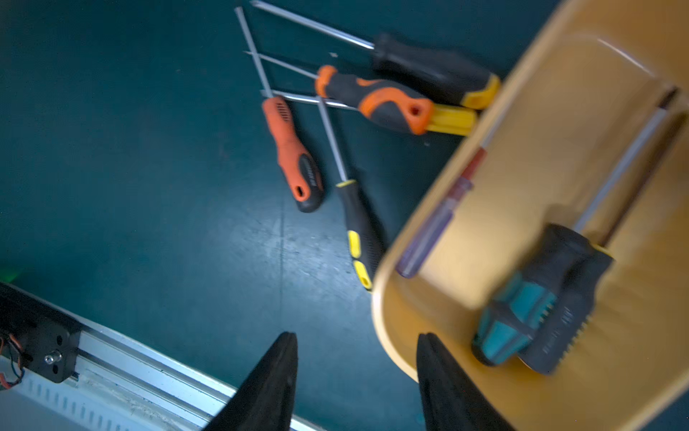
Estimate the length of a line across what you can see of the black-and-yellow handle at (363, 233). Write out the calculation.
Actual size ≈ 2.1 cm
Endpoints: (348, 238), (374, 231)
Size in pixels = √((374 - 348)² + (238 - 231)²) = 27 px
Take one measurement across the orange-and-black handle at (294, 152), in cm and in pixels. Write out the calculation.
Actual size ≈ 2.3 cm
Endpoints: (277, 160), (305, 148)
Size in pixels = √((305 - 277)² + (160 - 148)²) = 30 px
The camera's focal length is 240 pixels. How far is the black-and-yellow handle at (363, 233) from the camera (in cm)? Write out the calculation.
Distance from the camera = focal length · actual size / size in pixels = 240 · 2.1 / 27 = 18.7 cm
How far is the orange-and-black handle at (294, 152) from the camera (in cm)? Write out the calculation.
Distance from the camera = focal length · actual size / size in pixels = 240 · 2.3 / 30 = 18.4 cm
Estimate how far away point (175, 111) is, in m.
0.21
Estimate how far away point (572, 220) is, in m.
0.18
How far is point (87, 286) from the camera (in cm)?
24.7
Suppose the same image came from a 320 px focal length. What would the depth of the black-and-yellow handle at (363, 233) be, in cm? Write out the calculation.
Distance from the camera = focal length · actual size / size in pixels = 320 · 2.1 / 27 = 24.9 cm
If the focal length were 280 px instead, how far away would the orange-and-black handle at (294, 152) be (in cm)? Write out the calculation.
Distance from the camera = focal length · actual size / size in pixels = 280 · 2.3 / 30 = 21.5 cm
